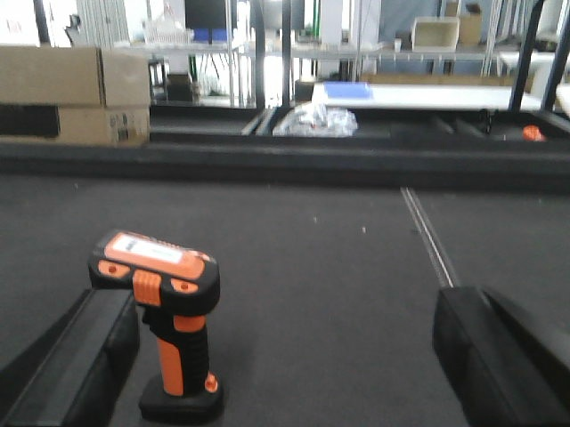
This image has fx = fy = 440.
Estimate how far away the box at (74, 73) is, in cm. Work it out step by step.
True size ≈ 12.1 cm
Edges: (74, 106), (75, 48)
Size in pixels = √((75 − 74)² + (106 − 48)²) = 58 px
Depth = focal length × true size ÷ size in pixels = 440 × 12.1 ÷ 58 = 91.8 cm
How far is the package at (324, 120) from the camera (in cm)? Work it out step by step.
True size ≈ 26.8 cm
Edges: (282, 120), (355, 120)
Size in pixels = 355 − 282 = 73 px
Depth = focal length × true size ÷ size in pixels = 440 × 26.8 ÷ 73 = 161.5 cm
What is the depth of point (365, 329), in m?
0.543
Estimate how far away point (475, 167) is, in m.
0.919
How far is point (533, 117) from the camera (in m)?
1.712
